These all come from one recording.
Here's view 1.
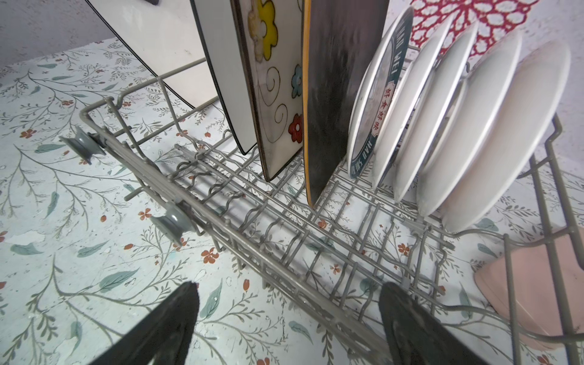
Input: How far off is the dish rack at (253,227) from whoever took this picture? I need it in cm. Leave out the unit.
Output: 23.6
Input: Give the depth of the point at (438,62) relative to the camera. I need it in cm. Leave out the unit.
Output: 18.7
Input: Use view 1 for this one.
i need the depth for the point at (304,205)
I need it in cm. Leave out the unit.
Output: 25.1
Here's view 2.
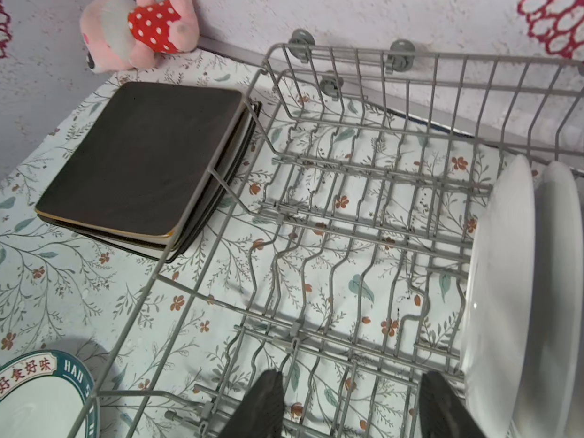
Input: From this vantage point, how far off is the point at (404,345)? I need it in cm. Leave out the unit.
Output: 28.5
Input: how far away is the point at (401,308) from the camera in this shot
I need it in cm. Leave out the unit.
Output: 29.9
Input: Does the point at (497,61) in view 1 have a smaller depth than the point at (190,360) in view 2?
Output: Yes
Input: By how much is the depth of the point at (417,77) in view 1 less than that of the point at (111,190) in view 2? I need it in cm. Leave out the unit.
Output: 24.6
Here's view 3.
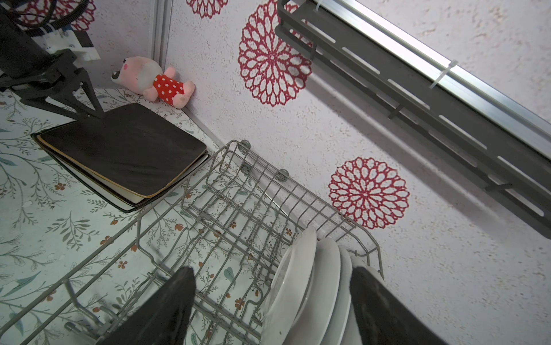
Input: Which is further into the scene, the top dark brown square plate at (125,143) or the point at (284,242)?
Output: point at (284,242)
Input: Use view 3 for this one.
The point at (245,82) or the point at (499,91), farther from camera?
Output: point at (245,82)
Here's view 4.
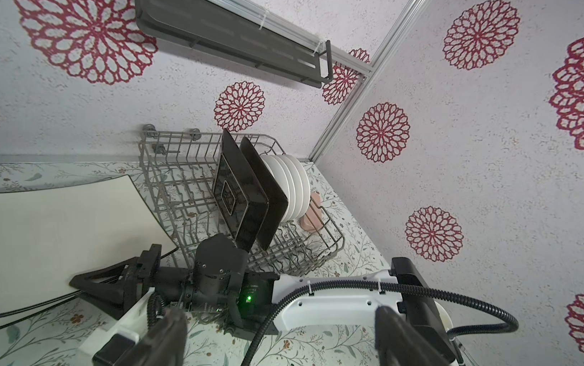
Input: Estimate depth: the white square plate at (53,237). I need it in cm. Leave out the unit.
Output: 41.5
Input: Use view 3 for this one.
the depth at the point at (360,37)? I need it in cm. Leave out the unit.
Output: 33.0
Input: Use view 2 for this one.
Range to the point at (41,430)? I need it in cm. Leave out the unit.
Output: 36.4
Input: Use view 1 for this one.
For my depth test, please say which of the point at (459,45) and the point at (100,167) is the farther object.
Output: point at (100,167)
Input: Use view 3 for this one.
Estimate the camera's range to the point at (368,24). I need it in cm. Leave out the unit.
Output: 32.6
